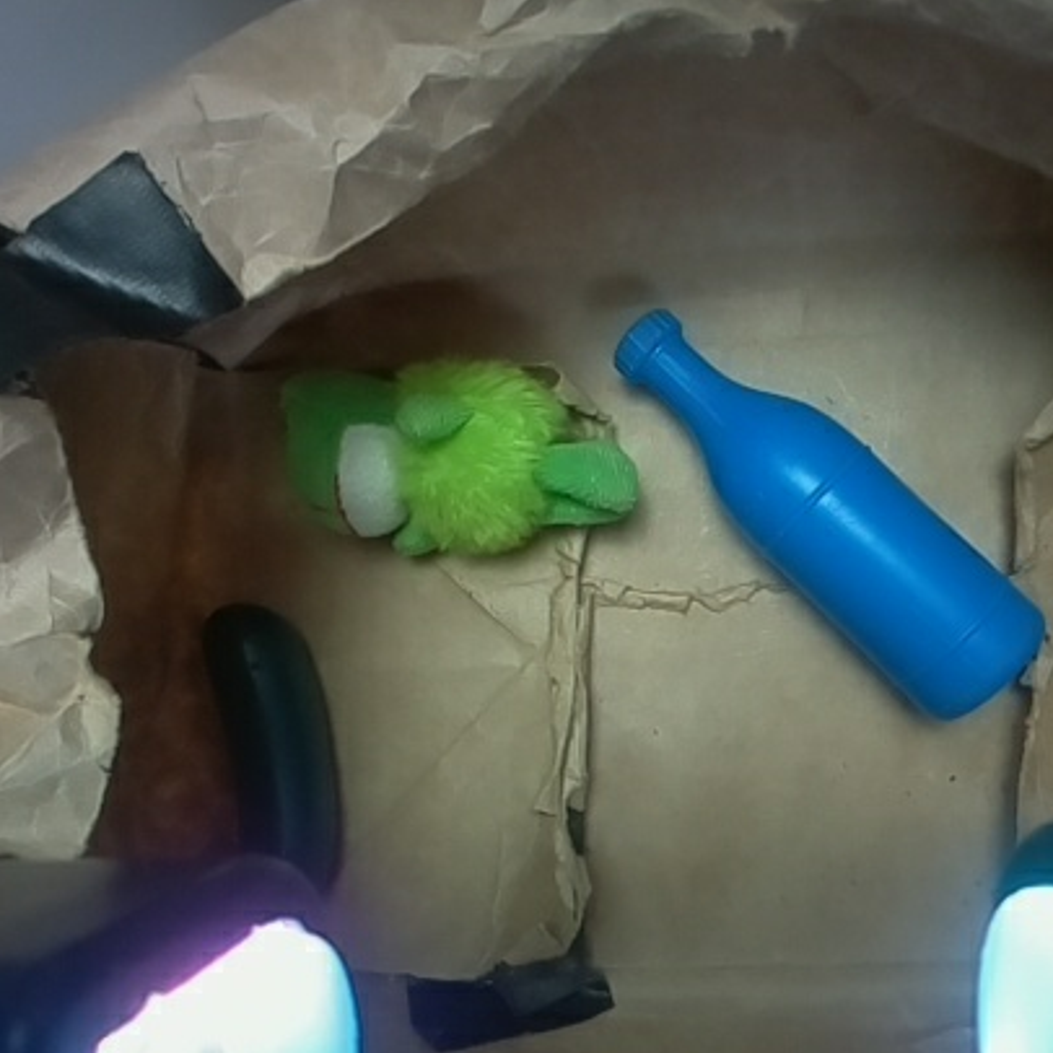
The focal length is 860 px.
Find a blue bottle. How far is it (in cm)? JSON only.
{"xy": [914, 597], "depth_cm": 17.7}
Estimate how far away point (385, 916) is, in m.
0.216
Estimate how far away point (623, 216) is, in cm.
19.5
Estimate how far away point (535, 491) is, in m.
0.184
